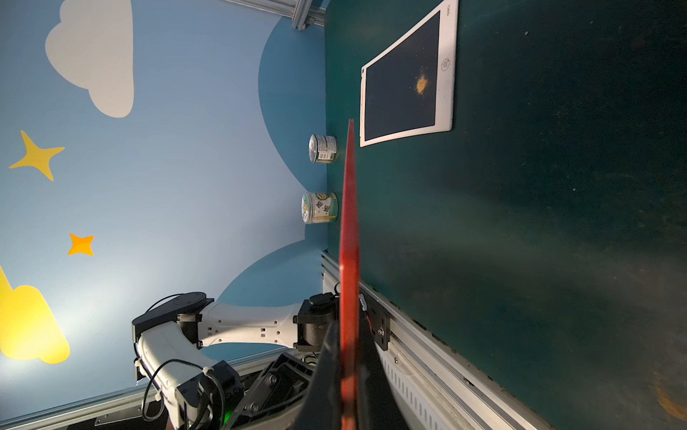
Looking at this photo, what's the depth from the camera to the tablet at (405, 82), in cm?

The depth is 38.6 cm.

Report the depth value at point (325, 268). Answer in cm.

Maybe 78.8 cm.

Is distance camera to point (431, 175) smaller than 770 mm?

yes

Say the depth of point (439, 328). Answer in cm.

33.0 cm, roughly.

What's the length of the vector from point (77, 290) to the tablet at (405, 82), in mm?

I get 872 mm.

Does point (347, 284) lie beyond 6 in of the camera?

no

